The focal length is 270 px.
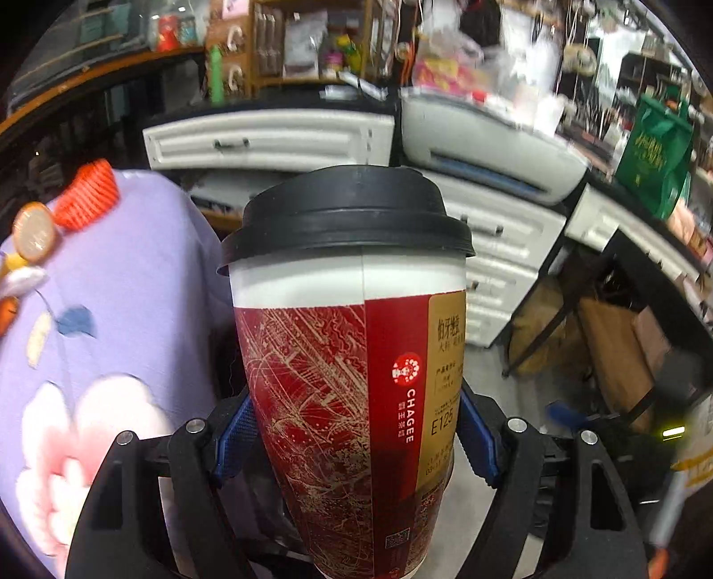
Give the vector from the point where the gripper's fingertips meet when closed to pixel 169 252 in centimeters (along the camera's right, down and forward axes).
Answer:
(-12.6, -6.6, 2.0)

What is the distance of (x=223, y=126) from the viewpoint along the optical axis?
1.696ft

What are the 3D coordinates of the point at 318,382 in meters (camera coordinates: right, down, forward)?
(-0.010, 0.021, 0.066)

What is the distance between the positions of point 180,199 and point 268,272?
0.724 feet

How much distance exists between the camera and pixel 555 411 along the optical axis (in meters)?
0.181

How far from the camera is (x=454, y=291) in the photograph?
0.076 m

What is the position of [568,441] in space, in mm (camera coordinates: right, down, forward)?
(69, 47, 60)

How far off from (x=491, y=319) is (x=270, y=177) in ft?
2.764

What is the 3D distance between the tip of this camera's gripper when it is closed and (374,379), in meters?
0.067

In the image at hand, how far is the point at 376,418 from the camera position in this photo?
66 mm

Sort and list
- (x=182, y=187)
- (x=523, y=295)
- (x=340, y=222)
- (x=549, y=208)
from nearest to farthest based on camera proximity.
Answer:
(x=340, y=222), (x=549, y=208), (x=523, y=295), (x=182, y=187)

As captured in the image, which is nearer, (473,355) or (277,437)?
(277,437)

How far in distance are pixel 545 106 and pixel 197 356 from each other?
24.56 inches

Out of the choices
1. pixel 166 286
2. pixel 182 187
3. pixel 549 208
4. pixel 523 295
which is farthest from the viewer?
pixel 182 187

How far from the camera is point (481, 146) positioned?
0.421 m

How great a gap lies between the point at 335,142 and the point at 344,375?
1.885ft

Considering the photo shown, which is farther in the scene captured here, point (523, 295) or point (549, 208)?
point (523, 295)

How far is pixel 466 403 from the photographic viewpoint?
3.43 inches

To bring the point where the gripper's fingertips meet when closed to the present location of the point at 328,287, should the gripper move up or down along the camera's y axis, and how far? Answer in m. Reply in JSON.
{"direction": "up", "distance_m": 0.038}

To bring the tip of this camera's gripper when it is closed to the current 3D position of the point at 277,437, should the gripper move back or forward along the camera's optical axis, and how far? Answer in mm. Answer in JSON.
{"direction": "back", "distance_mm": 56}

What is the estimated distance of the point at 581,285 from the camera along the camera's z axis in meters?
0.526

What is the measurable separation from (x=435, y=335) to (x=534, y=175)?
1.824 ft

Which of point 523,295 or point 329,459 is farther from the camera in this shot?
point 523,295

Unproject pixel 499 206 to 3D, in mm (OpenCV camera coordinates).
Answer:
(321, -208, 533)

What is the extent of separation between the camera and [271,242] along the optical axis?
0.062 meters

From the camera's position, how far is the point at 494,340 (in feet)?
2.781

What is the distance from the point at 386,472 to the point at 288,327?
52mm
